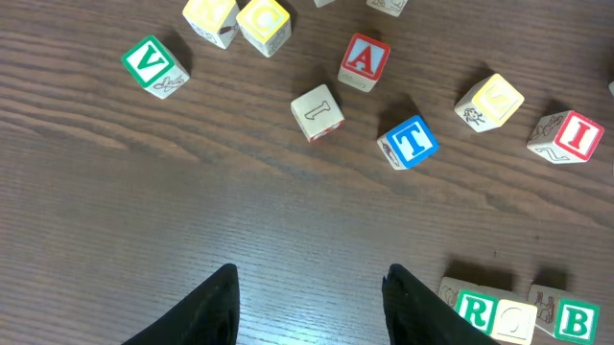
Dragging a cursor across the photo from the right edge to the left edge, which would it pass first, the block near column 154, row 67 or the wooden cube near column 317, row 111? -> the wooden cube
Along the camera's left-right direction, which way would the block near column 154, row 67 have to move to get farther from the wooden cube near column 317, row 111: right or left? -> left
